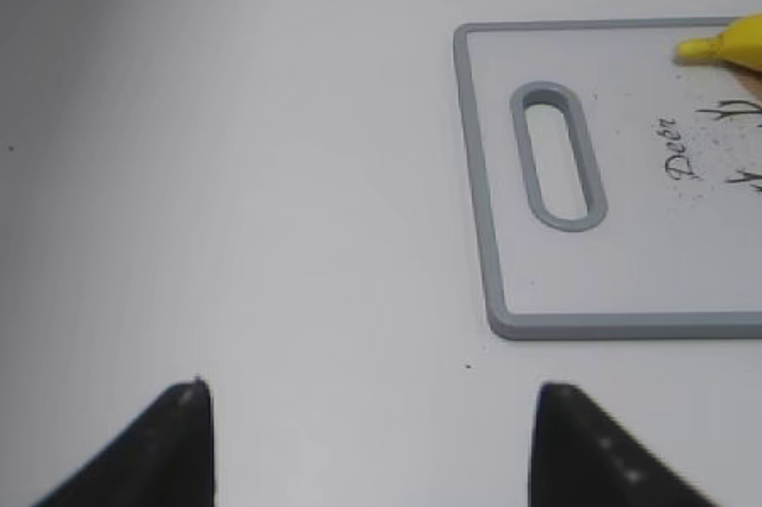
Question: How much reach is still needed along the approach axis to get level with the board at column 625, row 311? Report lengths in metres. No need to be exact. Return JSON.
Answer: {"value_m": 0.25}

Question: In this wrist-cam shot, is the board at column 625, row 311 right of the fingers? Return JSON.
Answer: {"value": true}

